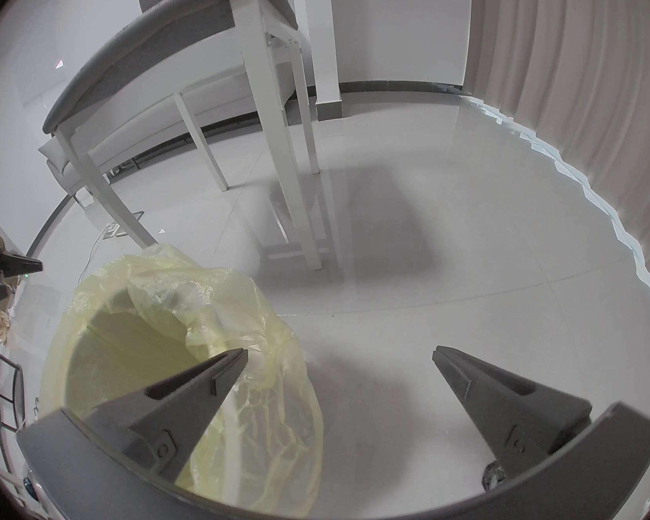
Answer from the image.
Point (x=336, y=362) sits 0.307 m from the camera.
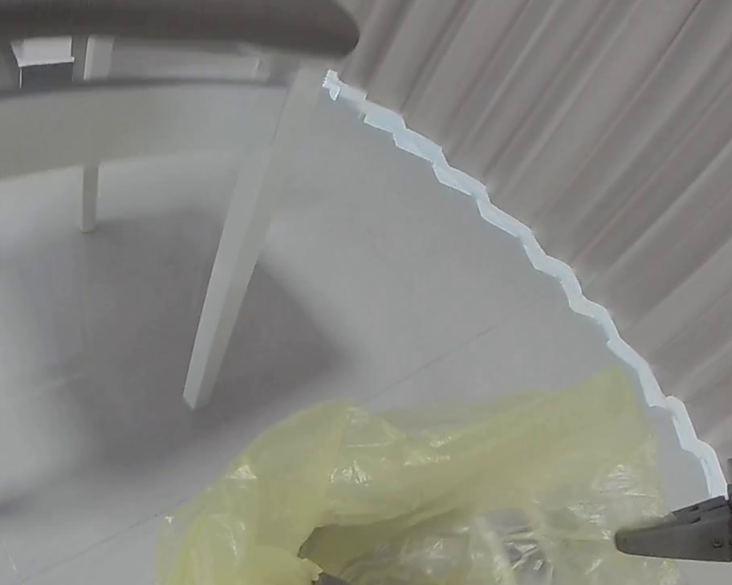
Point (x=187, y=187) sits 0.788 m from the camera.
